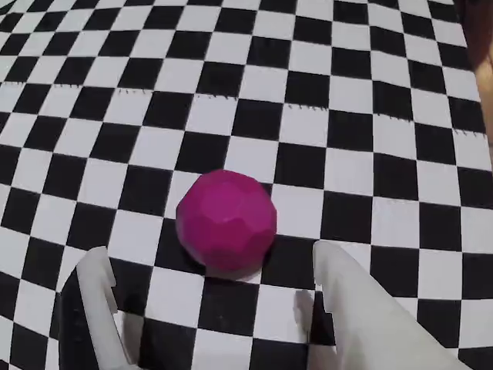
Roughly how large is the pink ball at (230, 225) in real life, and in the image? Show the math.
True size ≈ 3.3 cm
Endpoints: (179, 202), (271, 245)
Apparent size = sqrt((271 - 179)^2 + (245 - 202)^2) = 102 px
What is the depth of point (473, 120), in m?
0.185
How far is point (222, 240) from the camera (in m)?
0.126
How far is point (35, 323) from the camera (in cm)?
13.4
